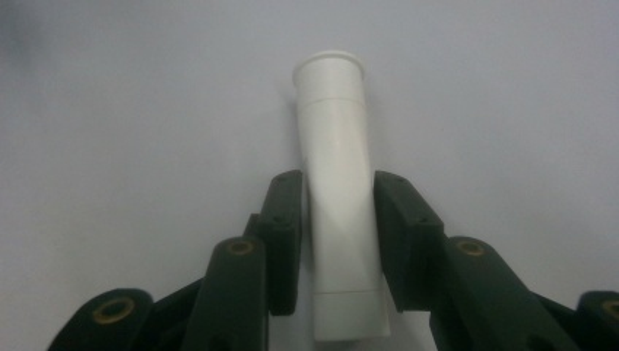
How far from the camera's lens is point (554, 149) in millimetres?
124

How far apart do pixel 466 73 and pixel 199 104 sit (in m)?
0.12

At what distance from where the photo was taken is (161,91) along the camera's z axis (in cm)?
13.2

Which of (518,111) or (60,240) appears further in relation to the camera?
(518,111)

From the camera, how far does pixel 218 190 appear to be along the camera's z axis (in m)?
0.12

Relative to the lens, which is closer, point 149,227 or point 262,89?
point 149,227

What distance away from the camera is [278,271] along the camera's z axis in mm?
69

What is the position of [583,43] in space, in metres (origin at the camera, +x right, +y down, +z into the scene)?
(0.125, -0.060, 0.144)

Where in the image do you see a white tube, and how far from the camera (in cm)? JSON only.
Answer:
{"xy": [332, 125], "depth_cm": 8.7}

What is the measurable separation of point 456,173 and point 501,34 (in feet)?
0.25

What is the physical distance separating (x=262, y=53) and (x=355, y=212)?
0.09 metres

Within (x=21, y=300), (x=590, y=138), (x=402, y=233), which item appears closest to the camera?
(x=402, y=233)

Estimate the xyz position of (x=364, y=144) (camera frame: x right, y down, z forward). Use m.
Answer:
(0.015, -0.009, 0.086)

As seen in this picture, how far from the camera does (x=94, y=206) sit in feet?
0.37

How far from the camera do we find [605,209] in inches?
4.52

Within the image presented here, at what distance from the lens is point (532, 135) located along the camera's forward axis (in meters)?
0.13

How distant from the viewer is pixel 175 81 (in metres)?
0.13

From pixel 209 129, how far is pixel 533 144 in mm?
128
